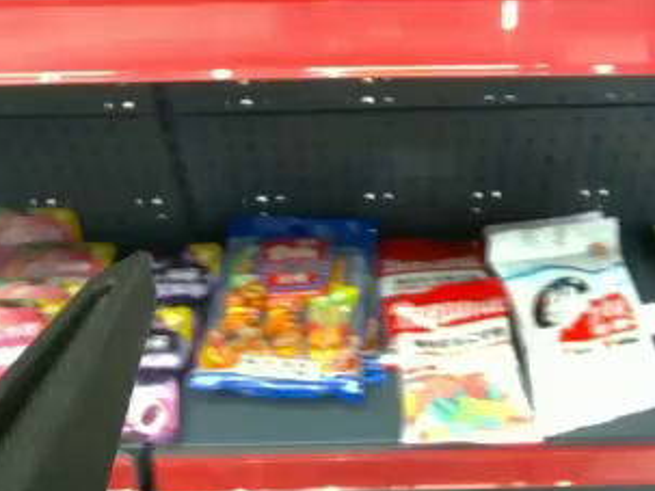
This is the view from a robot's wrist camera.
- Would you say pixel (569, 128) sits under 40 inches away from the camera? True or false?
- True.
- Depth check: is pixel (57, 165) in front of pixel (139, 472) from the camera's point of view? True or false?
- False.
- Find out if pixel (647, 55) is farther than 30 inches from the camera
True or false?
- False.
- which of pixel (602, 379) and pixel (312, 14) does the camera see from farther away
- Pixel (602, 379).
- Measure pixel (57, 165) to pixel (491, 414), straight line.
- 20.4 inches.
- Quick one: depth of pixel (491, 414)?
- 24.3 inches.
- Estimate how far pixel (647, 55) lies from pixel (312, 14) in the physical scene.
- 6.5 inches.
